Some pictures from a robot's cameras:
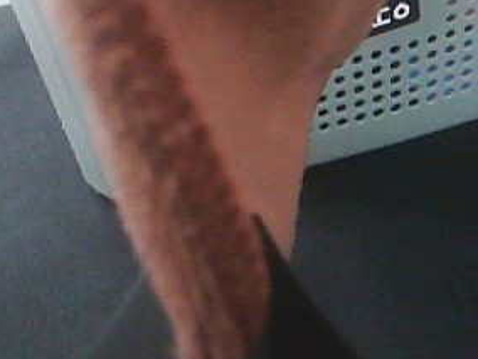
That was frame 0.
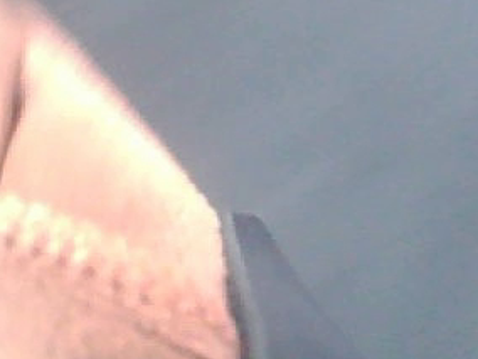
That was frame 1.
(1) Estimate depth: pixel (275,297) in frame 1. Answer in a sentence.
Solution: As far as I can tell, pixel (275,297) in frame 1 is 9.6 centimeters from the camera.
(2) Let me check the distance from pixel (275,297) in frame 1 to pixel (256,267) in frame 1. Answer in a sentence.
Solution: The distance from pixel (275,297) in frame 1 to pixel (256,267) in frame 1 is 0.8 centimeters.
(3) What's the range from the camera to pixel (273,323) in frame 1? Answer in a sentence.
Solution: The photo places pixel (273,323) in frame 1 at a depth of 9.1 centimeters.
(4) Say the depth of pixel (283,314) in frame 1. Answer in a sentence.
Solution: From where the picture was taken, pixel (283,314) in frame 1 is about 9.3 centimeters away.
